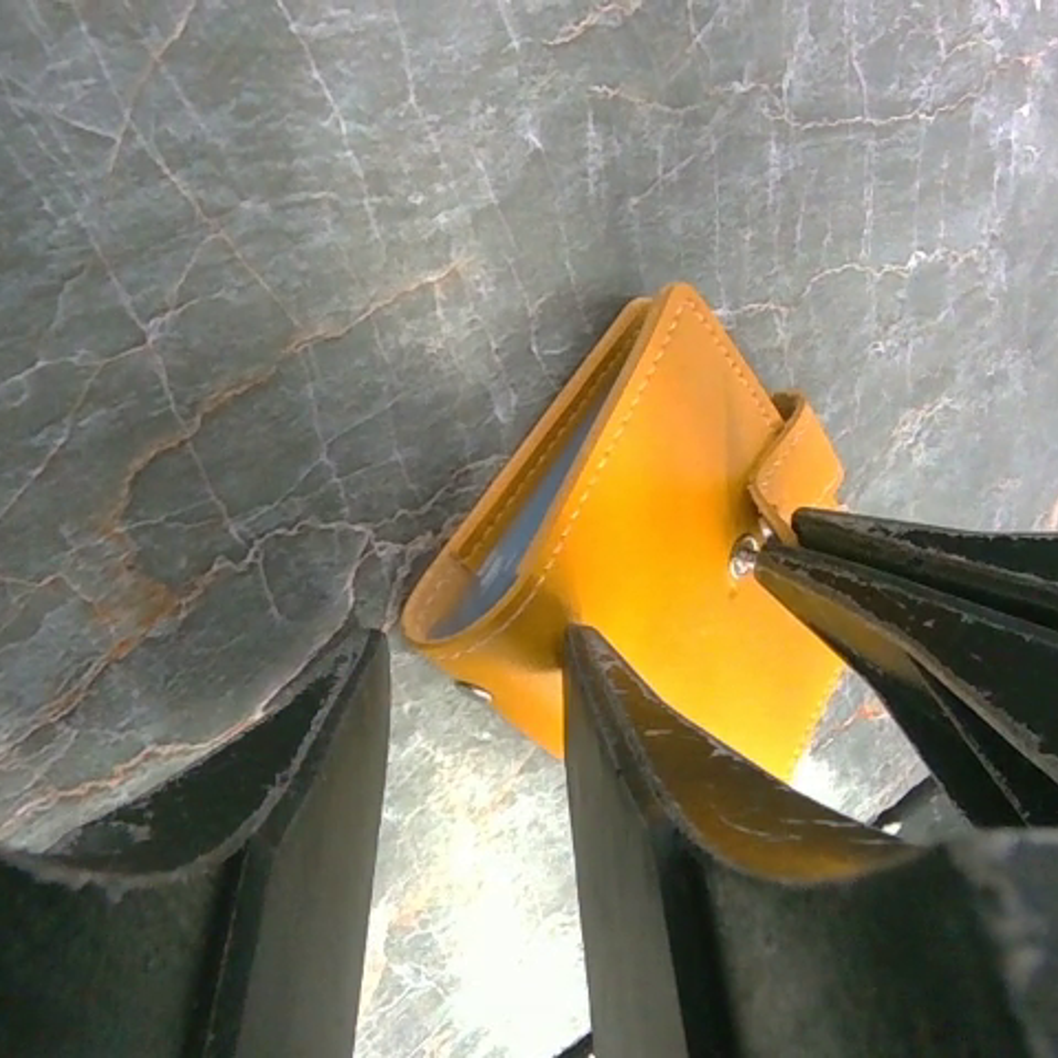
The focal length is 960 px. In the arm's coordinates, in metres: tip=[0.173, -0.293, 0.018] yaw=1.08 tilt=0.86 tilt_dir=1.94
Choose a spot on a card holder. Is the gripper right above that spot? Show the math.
Card holder: pixel (664, 468)
Going straight down, the gripper lands at: (469, 651)
Offset right in the image ≈ 0.034 m
Offset up in the image ≈ 0.025 m
Image right, in the arm's axes = (cos(yaw), sin(yaw)) = (cos(1.08), sin(1.08)) = (0.471, 0.882)
Image up, in the arm's axes = (-sin(yaw), cos(yaw)) = (-0.882, 0.471)
Move = offset right · image right + offset up · image up = 0.034 · (0.471, 0.882) + 0.025 · (-0.882, 0.471) = (-0.006, 0.042) m
Target = tip + move = (0.173, -0.293) + (-0.006, 0.042) = (0.167, -0.251) m
Distance to move = √((-0.006)² + 0.042²) = 0.042 m
Lined up (within 0.02 m)? 0.042 ≥ 0.02, so no
